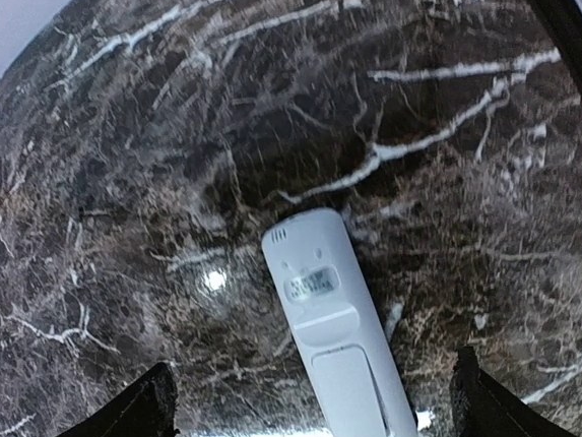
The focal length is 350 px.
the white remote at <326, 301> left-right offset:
7 millimeters right
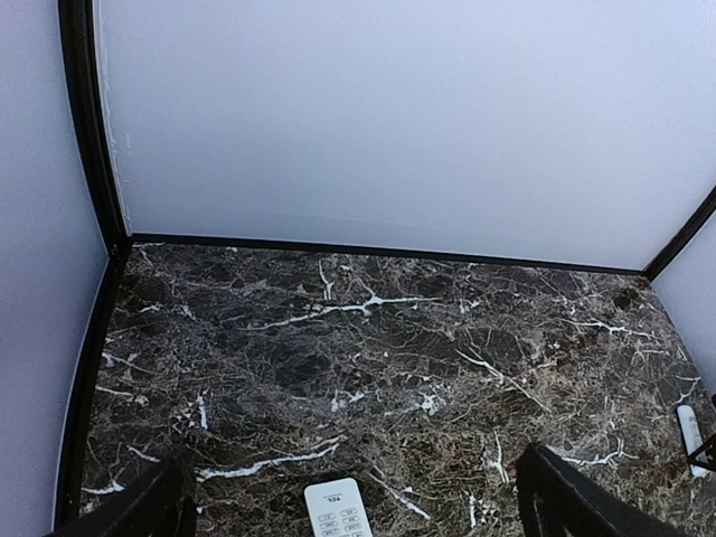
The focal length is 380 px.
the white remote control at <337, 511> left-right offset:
14 millimeters left
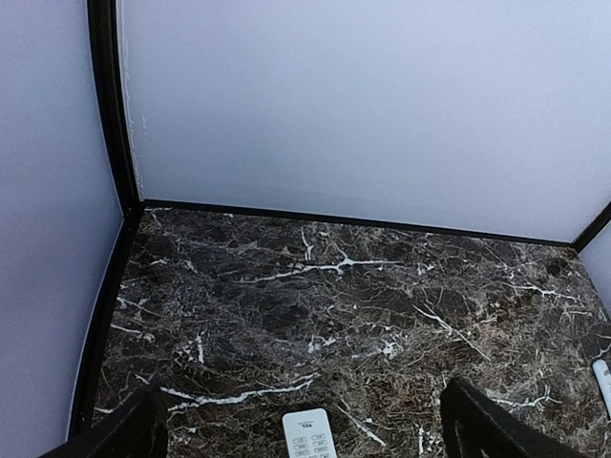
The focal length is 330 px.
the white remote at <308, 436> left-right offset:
10 millimeters right
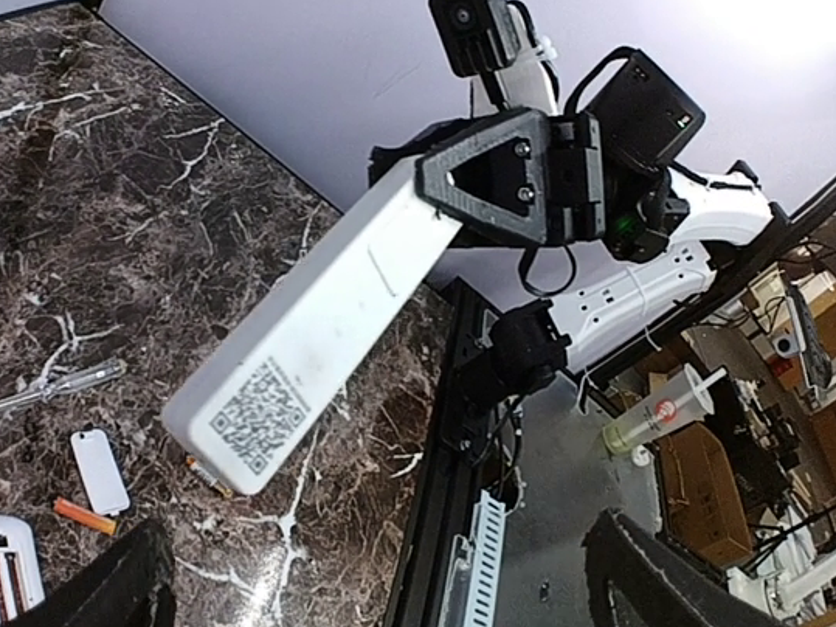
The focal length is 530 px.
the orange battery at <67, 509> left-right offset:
197 millimeters left
